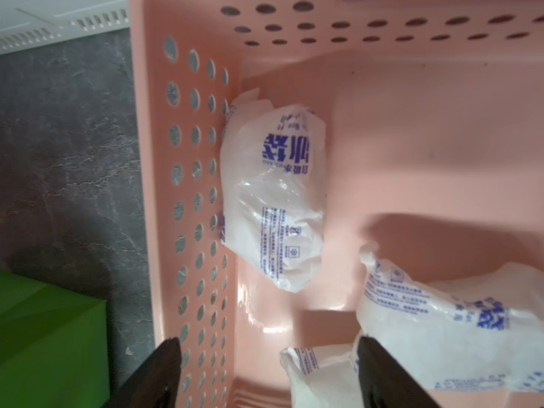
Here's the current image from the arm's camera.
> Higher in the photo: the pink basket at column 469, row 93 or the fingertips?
the pink basket at column 469, row 93
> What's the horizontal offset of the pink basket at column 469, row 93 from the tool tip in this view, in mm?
106 mm right
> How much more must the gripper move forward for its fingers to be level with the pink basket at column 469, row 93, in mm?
83 mm
